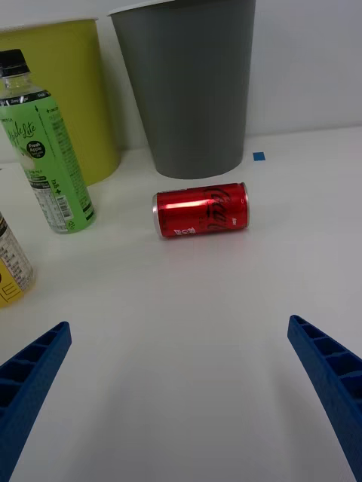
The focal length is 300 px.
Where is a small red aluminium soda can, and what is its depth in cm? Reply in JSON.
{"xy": [222, 206], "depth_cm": 31.9}
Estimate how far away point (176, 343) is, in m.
0.239
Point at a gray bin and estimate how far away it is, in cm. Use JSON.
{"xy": [188, 77], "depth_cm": 37.9}
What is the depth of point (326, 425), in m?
0.179
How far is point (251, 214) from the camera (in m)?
0.375
